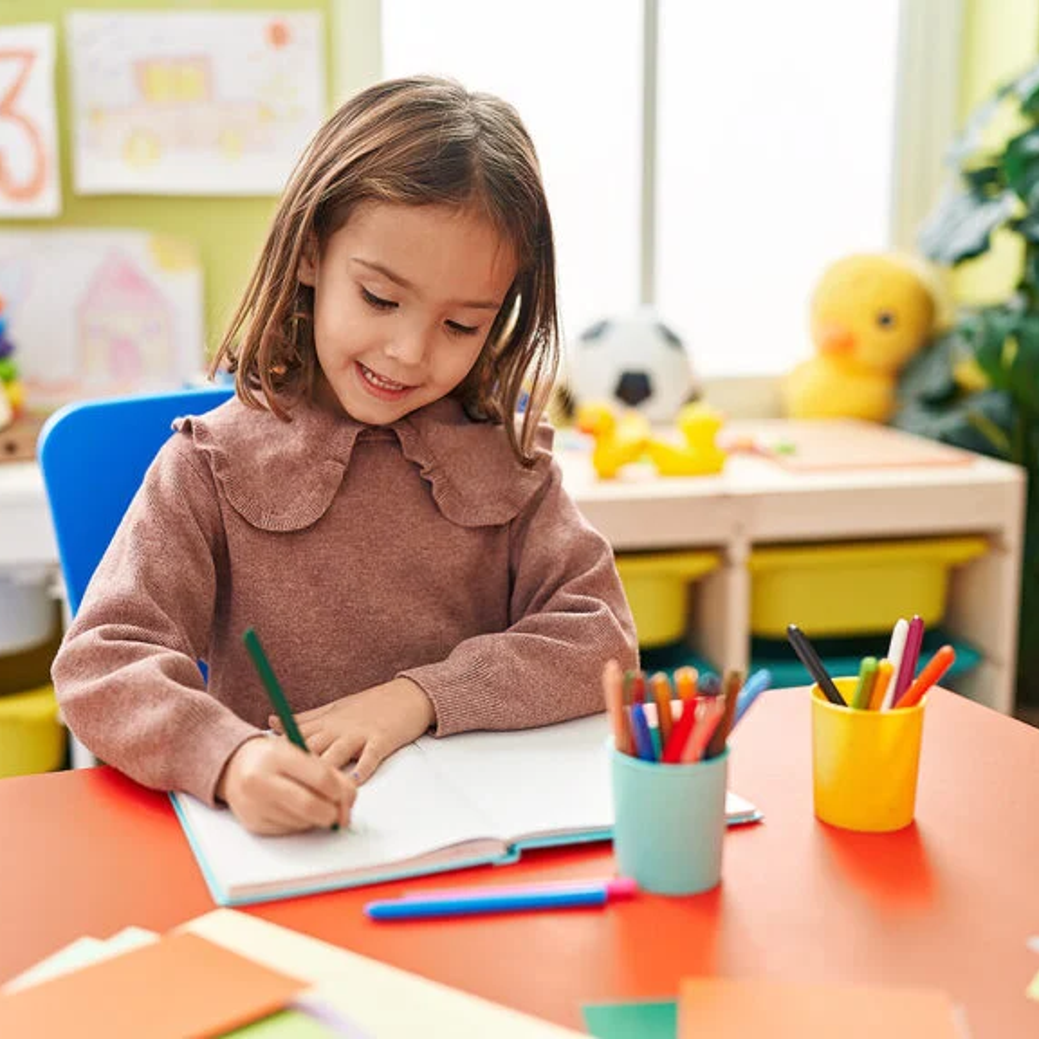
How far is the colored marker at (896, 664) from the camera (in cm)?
79.0
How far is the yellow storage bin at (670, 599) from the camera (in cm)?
199.3
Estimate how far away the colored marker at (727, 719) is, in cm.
69.9
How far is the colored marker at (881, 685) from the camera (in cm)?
77.9
